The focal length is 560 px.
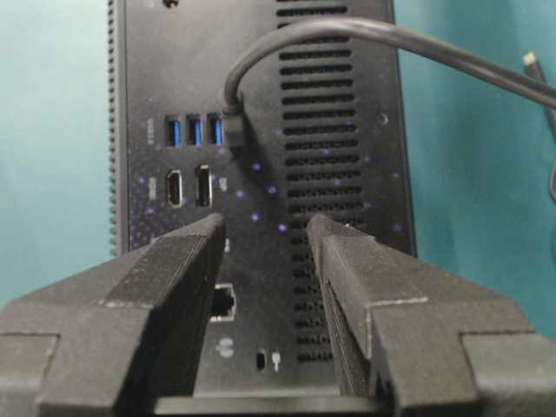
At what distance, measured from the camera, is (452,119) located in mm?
386

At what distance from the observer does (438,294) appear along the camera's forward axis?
0.093m

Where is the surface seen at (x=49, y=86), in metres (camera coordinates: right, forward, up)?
(-0.150, 0.378, 0.088)

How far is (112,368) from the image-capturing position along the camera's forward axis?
7.5cm

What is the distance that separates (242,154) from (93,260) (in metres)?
0.190

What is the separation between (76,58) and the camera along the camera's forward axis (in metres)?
0.379

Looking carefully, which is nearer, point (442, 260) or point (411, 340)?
point (411, 340)

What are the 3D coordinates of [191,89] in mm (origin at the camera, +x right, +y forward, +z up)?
(-32, 217, 50)

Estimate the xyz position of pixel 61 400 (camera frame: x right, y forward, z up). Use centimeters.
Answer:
(-2.7, 7.0, -2.3)

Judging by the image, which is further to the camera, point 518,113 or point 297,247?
point 518,113

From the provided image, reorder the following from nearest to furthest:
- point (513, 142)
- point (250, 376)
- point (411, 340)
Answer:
1. point (411, 340)
2. point (250, 376)
3. point (513, 142)

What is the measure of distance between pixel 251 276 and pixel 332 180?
0.048 meters

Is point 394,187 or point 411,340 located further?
point 394,187

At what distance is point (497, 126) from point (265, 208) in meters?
0.239

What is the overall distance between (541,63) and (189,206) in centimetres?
29.8

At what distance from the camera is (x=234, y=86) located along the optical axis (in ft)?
0.595

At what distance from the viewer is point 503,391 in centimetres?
7.2

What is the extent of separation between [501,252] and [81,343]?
13.91 inches

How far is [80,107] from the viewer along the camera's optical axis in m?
0.376

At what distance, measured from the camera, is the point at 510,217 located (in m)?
0.384

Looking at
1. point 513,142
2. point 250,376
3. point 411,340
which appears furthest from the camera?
point 513,142

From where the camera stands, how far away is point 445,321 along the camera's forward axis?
0.085 m

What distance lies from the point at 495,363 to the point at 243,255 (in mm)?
143
